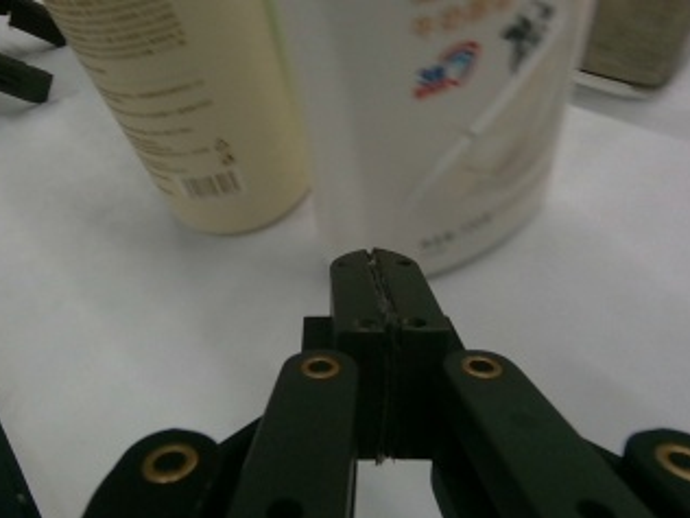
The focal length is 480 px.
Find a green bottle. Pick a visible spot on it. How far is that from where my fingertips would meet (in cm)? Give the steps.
Where the fingertips would meet: at (366, 298), depth ~ 11.2 cm
Green bottle: at (182, 108), depth ~ 16.4 cm
Forward = object depth - fingertip depth = 16.4 - 11.2 = 5.2 cm
Right of the fingertips ~ -6.0 cm
Down from the fingertips ~ -6.2 cm
Straight-line distance = sqrt(forward**2 + right**2 + down**2) = sqrt(5.2**2 + (-6.0)**2 + (-6.2)**2) = 10.1 cm
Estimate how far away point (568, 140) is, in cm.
22.1
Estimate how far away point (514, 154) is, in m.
0.157
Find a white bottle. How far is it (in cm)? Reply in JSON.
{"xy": [446, 121], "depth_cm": 13.7}
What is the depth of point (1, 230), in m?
0.253
